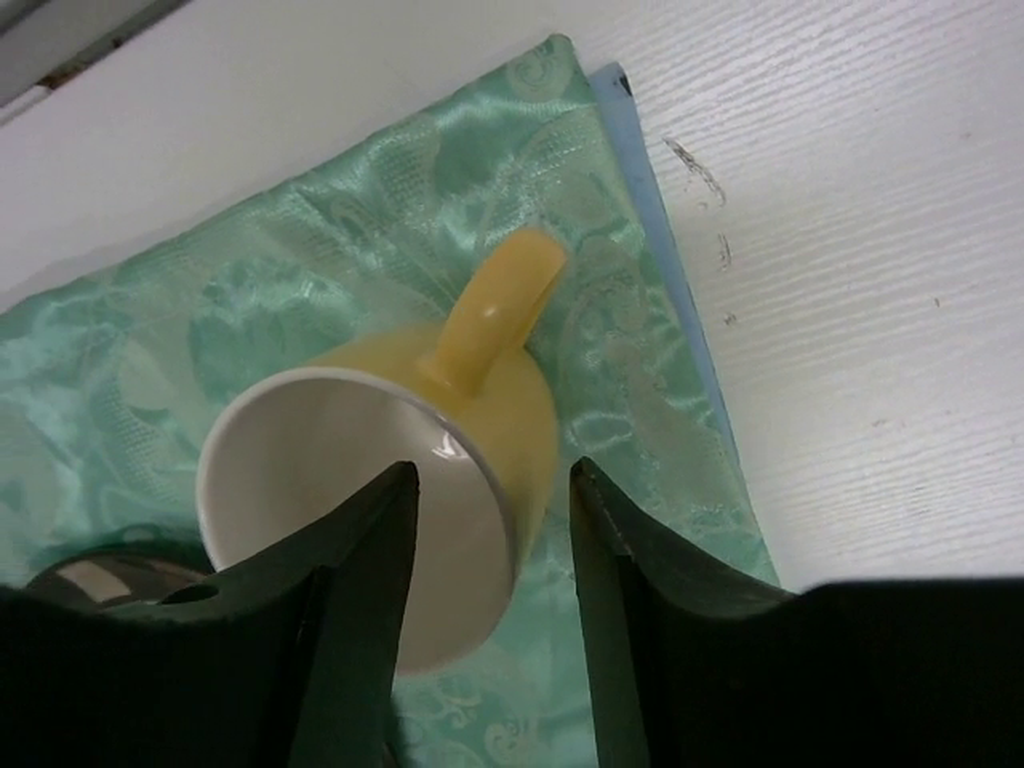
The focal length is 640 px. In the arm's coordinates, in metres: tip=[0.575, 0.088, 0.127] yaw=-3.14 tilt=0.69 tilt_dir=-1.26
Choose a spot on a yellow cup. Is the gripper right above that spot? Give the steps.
Yellow cup: at (450, 399)
Spot straight below the gripper: (510, 449)
Error right in the image ≈ -0.007 m
Error up in the image ≈ 0.018 m
Image right, in the arm's axes = (cos(yaw), sin(yaw)) = (cos(-3.14), sin(-3.14)) = (-1.000, -0.002)
Image up, in the arm's axes = (-sin(yaw), cos(yaw)) = (0.002, -1.000)
Move = error right · image right + error up · image up = -0.007 · (-1.000, -0.002) + 0.018 · (0.002, -1.000) = (0.007, -0.018) m
Goal = tip + move = (0.575, 0.088) + (0.007, -0.018) = (0.582, 0.070) m
Length of the move = √(0.007² + (-0.018)²) = 0.019 m
Lined up (within 0.02 m)? 0.019 < 0.02, so yes
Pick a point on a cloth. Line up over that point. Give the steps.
Cloth: at (122, 360)
Spot straight below the gripper: (510, 449)
Error right in the image ≈ -0.185 m
Error up in the image ≈ 0.006 m
Image right, in the arm's axes = (cos(yaw), sin(yaw)) = (cos(-3.14), sin(-3.14)) = (-1.000, -0.002)
Image up, in the arm's axes = (-sin(yaw), cos(yaw)) = (0.002, -1.000)
Move = error right · image right + error up · image up = -0.185 · (-1.000, -0.002) + 0.006 · (0.002, -1.000) = (0.185, -0.006) m
Goal = tip + move = (0.575, 0.088) + (0.185, -0.006) = (0.760, 0.082) m
Length of the move = √(0.185² + (-0.006)²) = 0.185 m
Lined up already (within 0.02 m)? 0.185 ≥ 0.02, so no
